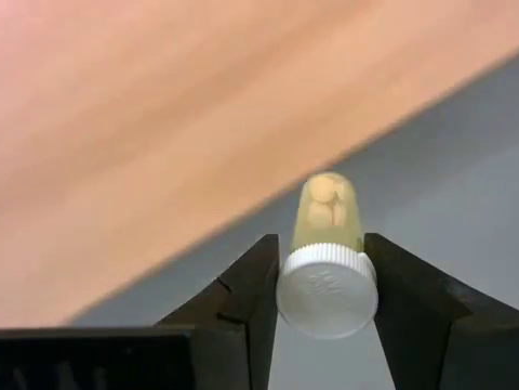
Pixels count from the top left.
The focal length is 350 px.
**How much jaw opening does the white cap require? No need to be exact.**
2 cm.

